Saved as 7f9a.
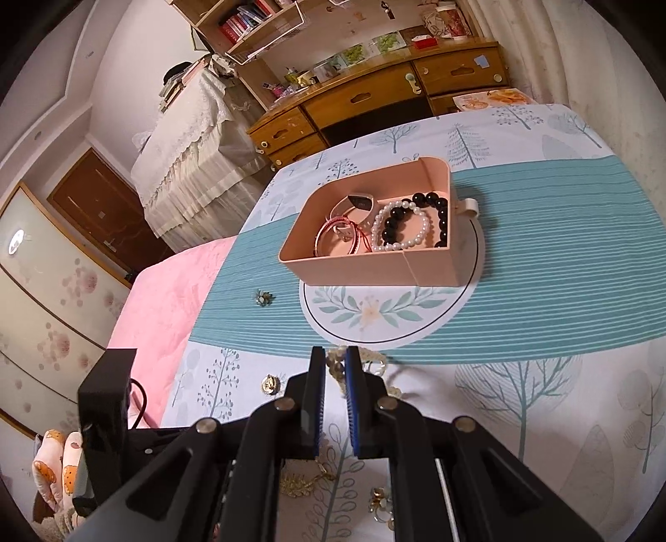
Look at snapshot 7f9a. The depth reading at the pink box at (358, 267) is twenty-two centimetres.
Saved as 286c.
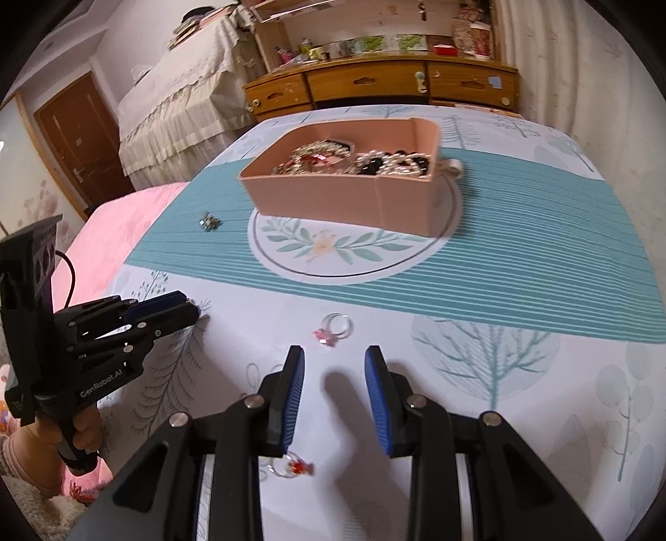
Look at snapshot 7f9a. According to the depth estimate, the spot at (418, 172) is twenty-five centimetres from the camera.
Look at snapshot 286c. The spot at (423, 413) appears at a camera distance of seven centimetres.
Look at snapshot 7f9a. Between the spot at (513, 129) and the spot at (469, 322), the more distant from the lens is the spot at (513, 129).
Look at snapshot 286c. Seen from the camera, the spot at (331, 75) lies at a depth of seventy-six centimetres.
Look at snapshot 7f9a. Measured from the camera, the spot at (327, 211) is thirty-two centimetres away.
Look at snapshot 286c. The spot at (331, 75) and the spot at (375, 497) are one hundred sixteen centimetres apart.
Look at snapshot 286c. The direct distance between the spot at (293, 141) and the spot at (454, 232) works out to twenty-one centimetres.
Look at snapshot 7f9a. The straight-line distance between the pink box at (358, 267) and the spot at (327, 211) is thirteen centimetres.
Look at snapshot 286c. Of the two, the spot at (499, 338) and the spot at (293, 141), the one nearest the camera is the spot at (499, 338).
